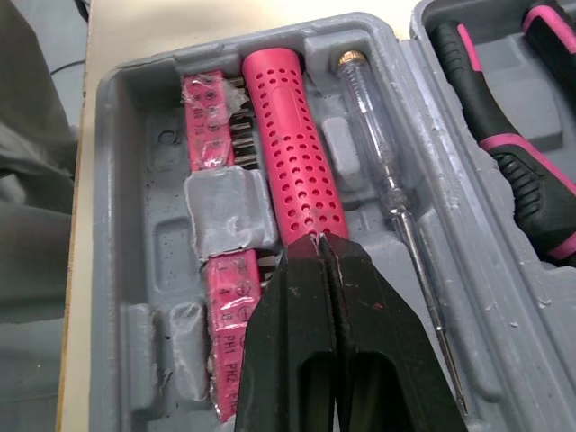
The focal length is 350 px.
The pink perforated handle is roughly 2.1 centimeters across.
From the lens, the pink perforated handle is about 12.4 centimeters away.
The pink bit strip has a depth from the camera of 13.0 centimeters.
